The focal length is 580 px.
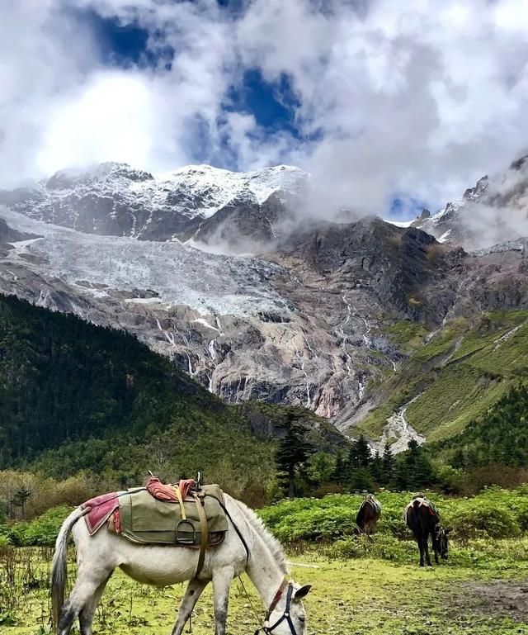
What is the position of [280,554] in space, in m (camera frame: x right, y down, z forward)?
(0.24, 3.57, 8.71)

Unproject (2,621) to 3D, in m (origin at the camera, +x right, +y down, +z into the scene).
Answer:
(-4.90, 5.70, 10.85)

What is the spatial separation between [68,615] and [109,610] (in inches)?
191

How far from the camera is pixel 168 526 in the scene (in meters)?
8.40

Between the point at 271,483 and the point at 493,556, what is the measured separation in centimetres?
4533

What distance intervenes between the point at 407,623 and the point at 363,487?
39.1 metres

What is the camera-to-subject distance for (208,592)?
14641mm

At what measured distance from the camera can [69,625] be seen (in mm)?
7758

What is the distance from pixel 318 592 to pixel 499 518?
13.2 m

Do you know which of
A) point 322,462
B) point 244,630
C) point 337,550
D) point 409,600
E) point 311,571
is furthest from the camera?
point 322,462

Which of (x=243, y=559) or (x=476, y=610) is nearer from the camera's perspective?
(x=243, y=559)

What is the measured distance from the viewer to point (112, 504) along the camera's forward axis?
8.42 meters

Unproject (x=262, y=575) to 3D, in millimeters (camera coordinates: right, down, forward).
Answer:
(-18, 3798, 8531)

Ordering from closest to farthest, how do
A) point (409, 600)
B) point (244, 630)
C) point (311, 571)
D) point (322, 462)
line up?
point (244, 630) < point (409, 600) < point (311, 571) < point (322, 462)

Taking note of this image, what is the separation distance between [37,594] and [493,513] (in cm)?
1840

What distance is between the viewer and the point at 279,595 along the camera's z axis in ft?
26.8

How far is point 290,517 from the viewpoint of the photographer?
86.1 ft

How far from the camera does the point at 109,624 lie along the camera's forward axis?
1093 cm

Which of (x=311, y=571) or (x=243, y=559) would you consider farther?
(x=311, y=571)

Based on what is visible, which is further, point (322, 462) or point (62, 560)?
point (322, 462)

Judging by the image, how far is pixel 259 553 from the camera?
8.66 metres

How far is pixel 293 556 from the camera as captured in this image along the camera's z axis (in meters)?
21.2

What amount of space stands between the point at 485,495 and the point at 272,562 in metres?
26.4
